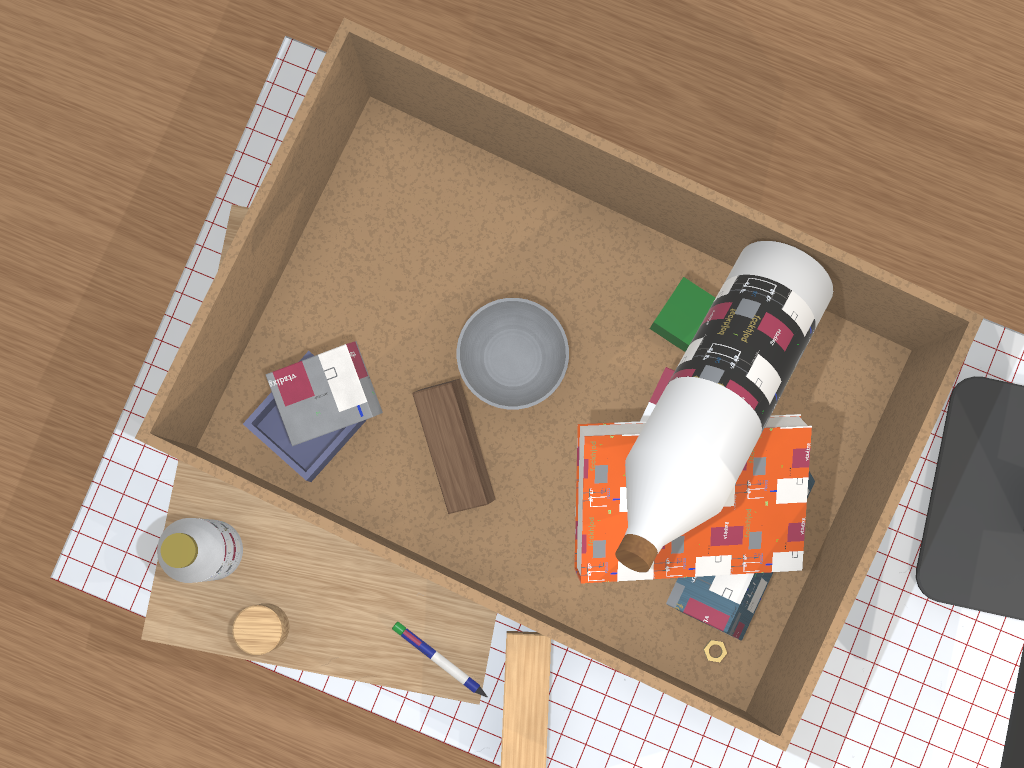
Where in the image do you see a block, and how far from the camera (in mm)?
(525, 700), 1622 mm

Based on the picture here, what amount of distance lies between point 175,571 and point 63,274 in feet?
2.92

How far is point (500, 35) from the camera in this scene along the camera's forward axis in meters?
2.35

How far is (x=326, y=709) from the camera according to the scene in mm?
2268

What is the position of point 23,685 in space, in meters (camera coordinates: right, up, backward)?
(-0.632, -0.390, -2.271)

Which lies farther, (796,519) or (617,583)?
(617,583)

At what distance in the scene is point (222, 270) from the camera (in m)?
1.48

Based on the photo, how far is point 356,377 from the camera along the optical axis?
1614mm

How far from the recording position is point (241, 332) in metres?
1.64

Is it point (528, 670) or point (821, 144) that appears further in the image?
point (821, 144)

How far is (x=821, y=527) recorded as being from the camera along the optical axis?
1.68 metres

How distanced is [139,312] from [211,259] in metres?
0.64

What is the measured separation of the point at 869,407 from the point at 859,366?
0.04 meters

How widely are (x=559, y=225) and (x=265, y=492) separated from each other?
425 millimetres

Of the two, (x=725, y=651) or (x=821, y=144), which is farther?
(x=821, y=144)

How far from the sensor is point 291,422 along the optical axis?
1.64 metres

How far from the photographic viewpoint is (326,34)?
235.0 centimetres

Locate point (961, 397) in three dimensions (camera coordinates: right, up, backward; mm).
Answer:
(431, -13, -1683)
